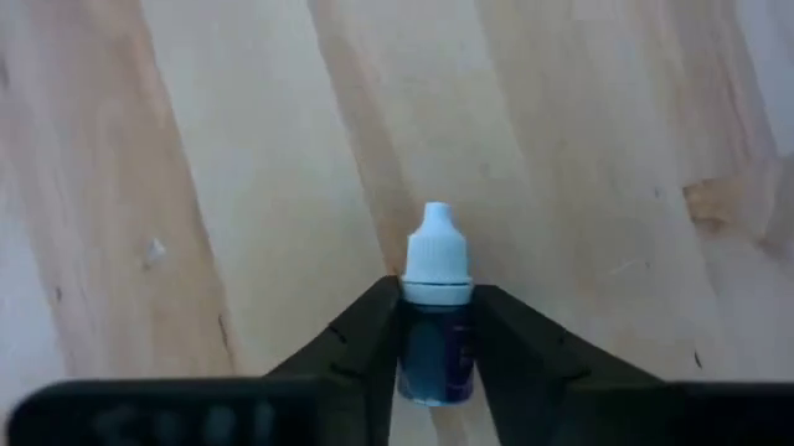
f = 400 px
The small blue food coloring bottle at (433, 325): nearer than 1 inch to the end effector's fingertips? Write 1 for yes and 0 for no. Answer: 1
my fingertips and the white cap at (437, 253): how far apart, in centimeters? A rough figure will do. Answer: 2
